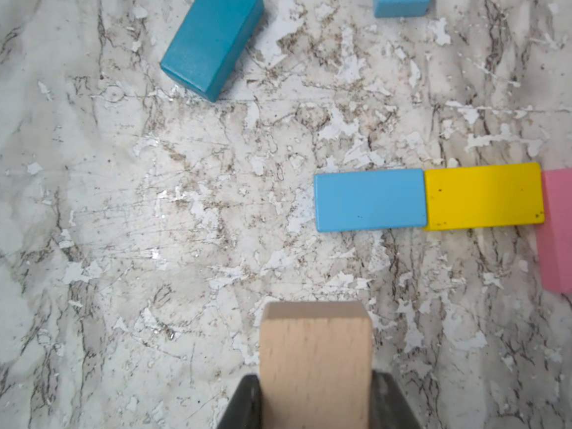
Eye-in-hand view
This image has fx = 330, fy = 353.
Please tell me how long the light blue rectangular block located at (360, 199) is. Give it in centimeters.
Maybe 5.8 cm.
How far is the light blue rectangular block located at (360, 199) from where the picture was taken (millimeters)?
Around 174 mm.
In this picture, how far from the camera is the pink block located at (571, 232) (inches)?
About 6.8 in.
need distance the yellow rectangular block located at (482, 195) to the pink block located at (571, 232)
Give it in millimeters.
The distance is about 50 mm.
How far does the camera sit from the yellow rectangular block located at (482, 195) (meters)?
0.174 m, roughly.
